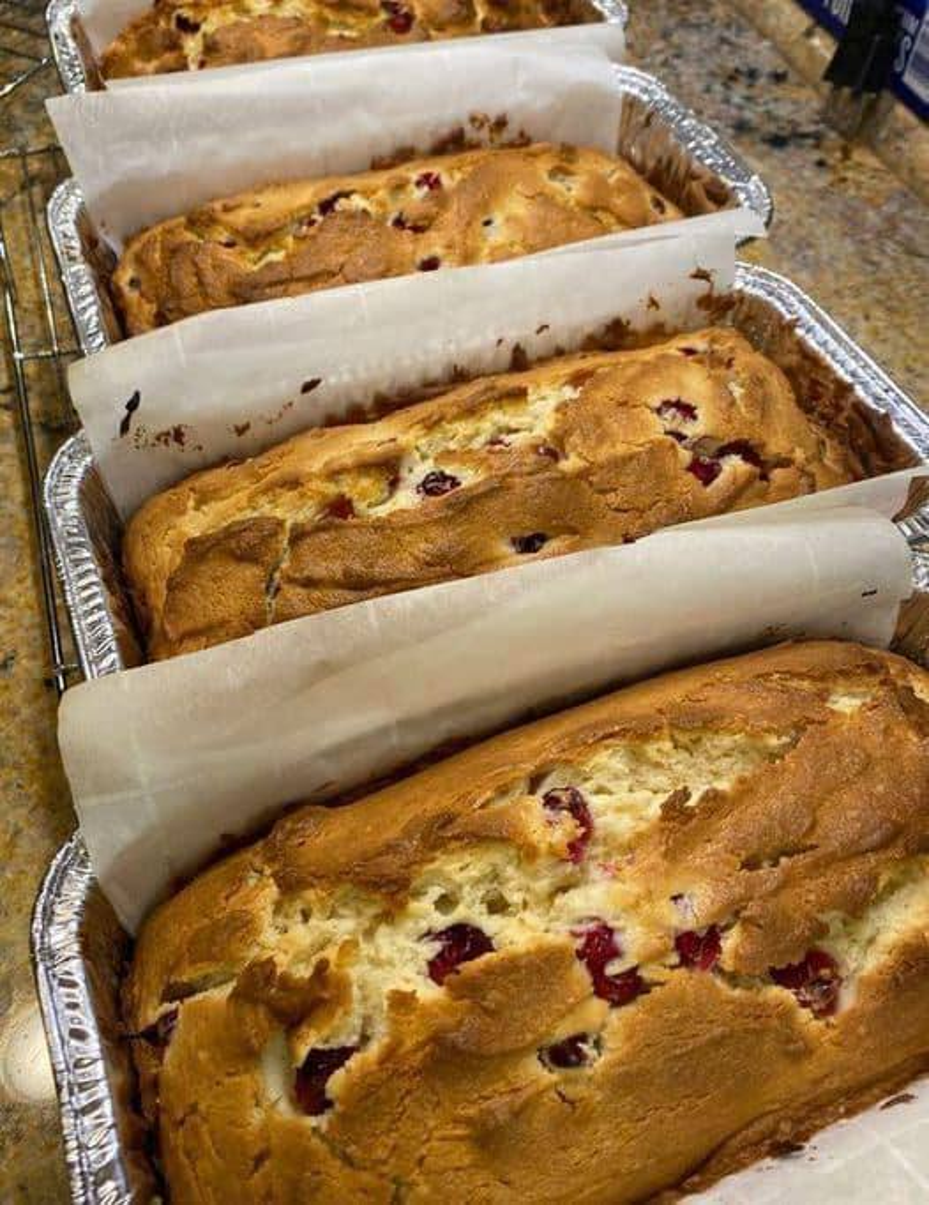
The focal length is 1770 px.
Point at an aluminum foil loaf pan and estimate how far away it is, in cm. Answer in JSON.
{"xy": [641, 140], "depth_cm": 54.7}
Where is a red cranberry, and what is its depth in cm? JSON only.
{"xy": [599, 962], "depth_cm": 35.1}
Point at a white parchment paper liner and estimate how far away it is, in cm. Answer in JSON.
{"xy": [442, 677], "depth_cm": 39.5}
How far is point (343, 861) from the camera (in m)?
0.36
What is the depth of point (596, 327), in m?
0.48
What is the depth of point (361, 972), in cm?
35.2
